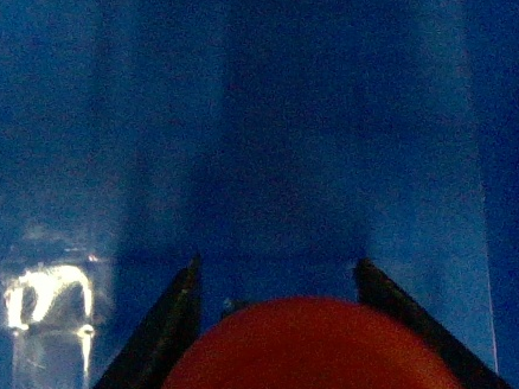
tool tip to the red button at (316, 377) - 4.1 centimetres
